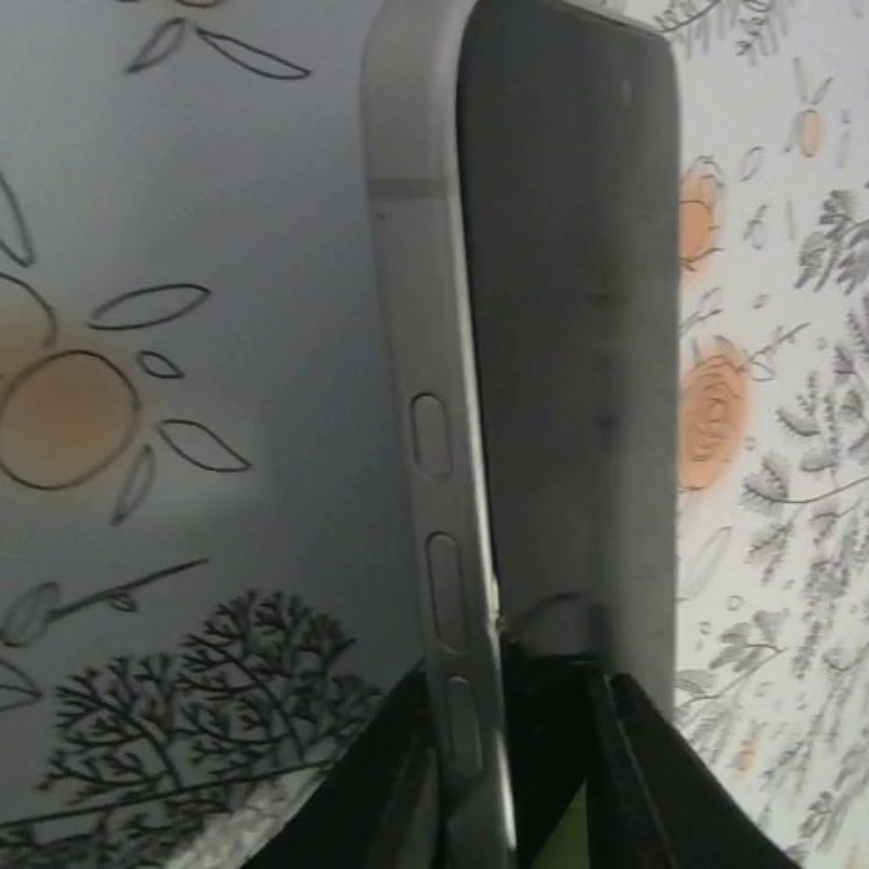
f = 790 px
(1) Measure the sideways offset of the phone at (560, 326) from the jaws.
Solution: right 4 mm
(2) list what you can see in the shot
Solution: a phone, dark gripper fingers, a surface with a plant and flower print
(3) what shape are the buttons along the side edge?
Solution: elongated with rounded ends
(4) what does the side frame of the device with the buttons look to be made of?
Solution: It looks like metal with a matte silver-grey finish.
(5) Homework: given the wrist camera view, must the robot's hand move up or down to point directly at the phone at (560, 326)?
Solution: up
